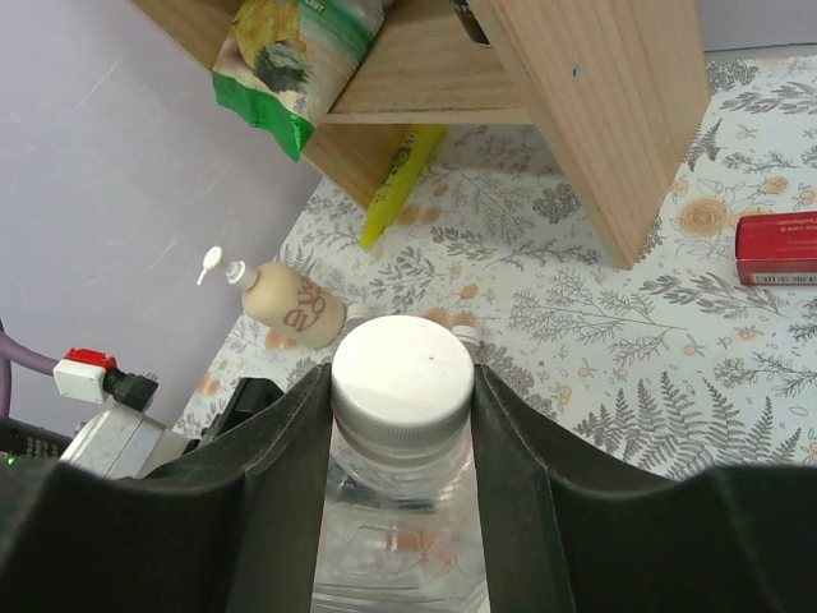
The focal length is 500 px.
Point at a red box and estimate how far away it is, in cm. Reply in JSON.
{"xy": [775, 245], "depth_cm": 36.0}
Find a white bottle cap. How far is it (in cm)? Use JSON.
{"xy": [401, 369], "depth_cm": 12.7}
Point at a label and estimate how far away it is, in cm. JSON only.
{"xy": [779, 277], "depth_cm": 37.8}
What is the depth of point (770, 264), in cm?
36.5
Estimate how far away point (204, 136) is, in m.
0.74
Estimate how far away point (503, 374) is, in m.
0.50
